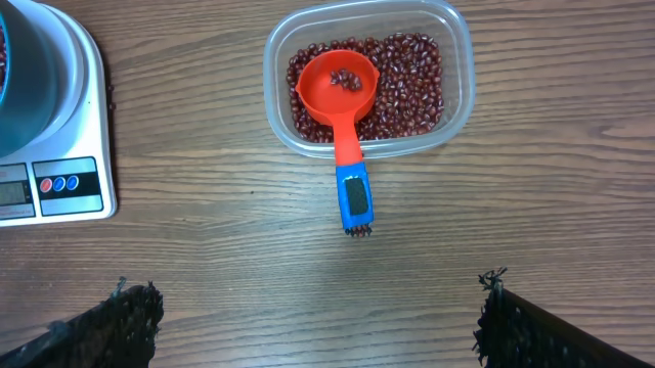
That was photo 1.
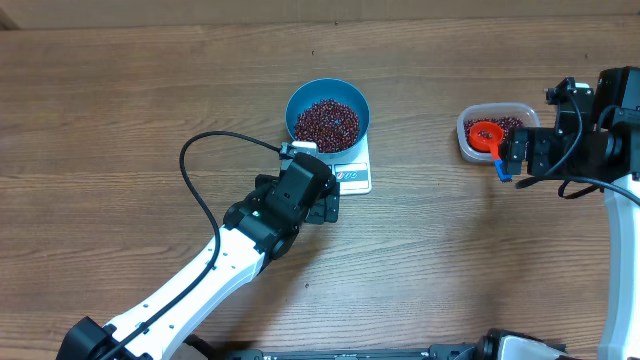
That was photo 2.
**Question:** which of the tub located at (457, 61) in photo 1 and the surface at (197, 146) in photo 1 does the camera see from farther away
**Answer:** surface at (197, 146) in photo 1

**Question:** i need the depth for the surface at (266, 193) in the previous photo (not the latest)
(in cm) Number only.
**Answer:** 33.1

